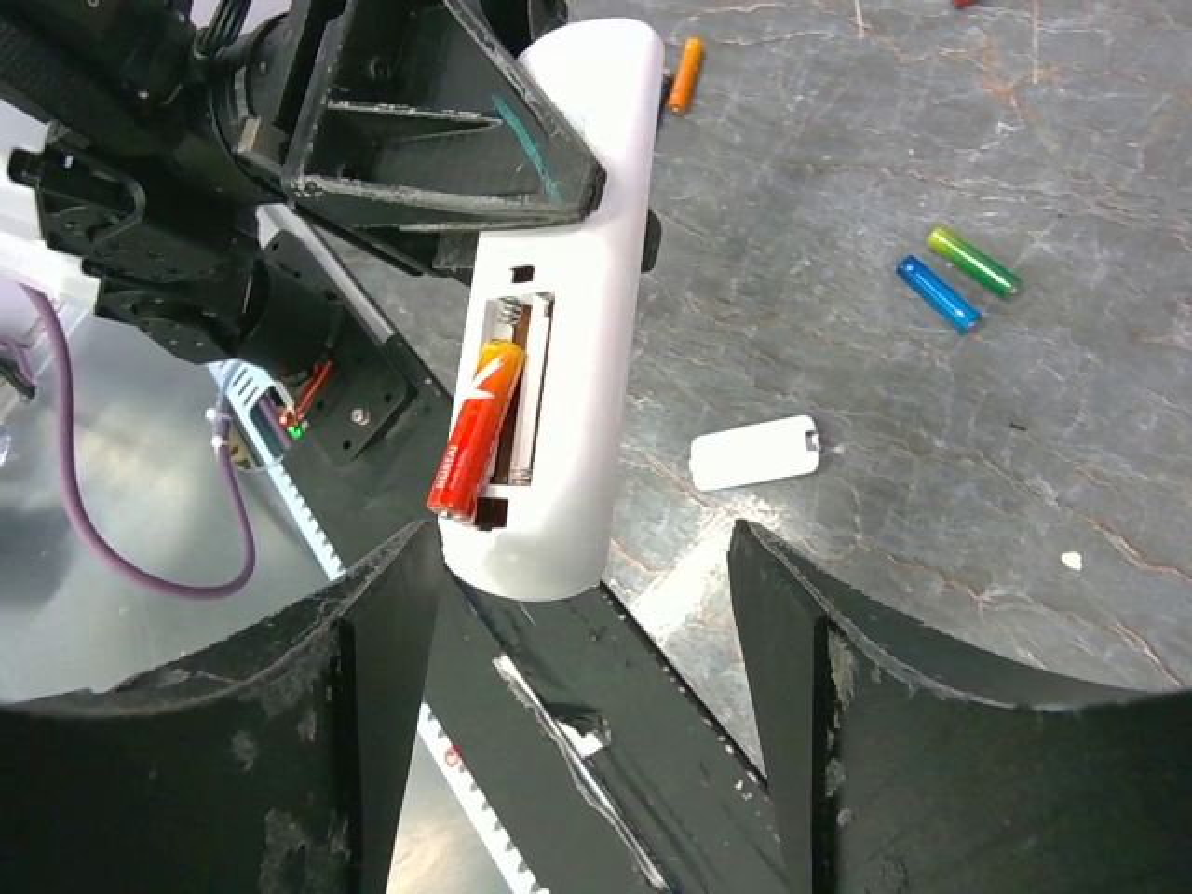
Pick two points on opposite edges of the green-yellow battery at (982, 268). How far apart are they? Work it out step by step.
True size ≈ 4.3 cm
Opposite edges: (932, 235), (1015, 290)
Size in the image = √((1015 - 932)² + (290 - 235)²) = 100 px
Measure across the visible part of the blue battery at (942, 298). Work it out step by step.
True size ≈ 4.3 cm
Opposite edges: (902, 261), (973, 326)
Size in the image = √((973 - 902)² + (326 - 261)²) = 96 px
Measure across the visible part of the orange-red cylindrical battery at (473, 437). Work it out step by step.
True size ≈ 4.2 cm
Opposite edges: (447, 517), (506, 342)
Size in the image = √((506 - 447)² + (517 - 342)²) = 185 px
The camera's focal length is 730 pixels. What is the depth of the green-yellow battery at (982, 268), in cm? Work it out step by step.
Distance = focal length × true size / size in the image = 730 × 4.3 / 100 = 31.4 cm
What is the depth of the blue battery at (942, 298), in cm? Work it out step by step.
Distance = focal length × true size / size in the image = 730 × 4.3 / 96 = 32.7 cm
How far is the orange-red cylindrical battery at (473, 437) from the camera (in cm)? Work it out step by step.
Distance = focal length × true size / size in the image = 730 × 4.2 / 185 = 16.6 cm
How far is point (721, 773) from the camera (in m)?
0.315
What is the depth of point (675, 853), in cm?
31.4
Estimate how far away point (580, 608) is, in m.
0.363
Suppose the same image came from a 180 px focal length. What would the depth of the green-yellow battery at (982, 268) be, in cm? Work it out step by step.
Distance = focal length × true size / size in the image = 180 × 4.3 / 100 = 7.7 cm
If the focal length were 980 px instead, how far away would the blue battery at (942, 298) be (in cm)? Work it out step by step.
Distance = focal length × true size / size in the image = 980 × 4.3 / 96 = 43.9 cm
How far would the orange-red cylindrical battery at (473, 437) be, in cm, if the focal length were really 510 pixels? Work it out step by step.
Distance = focal length × true size / size in the image = 510 × 4.2 / 185 = 11.6 cm
